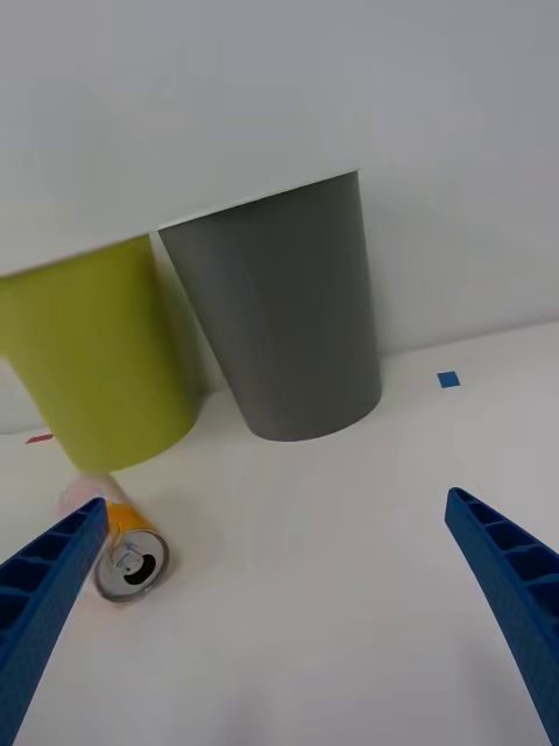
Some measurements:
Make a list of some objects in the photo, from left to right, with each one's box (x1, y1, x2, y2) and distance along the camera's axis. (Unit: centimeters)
1. yellow-green bin: [0, 237, 194, 471], 44.4 cm
2. soda can: [63, 474, 170, 603], 30.9 cm
3. dark gray bin: [160, 173, 381, 441], 38.4 cm

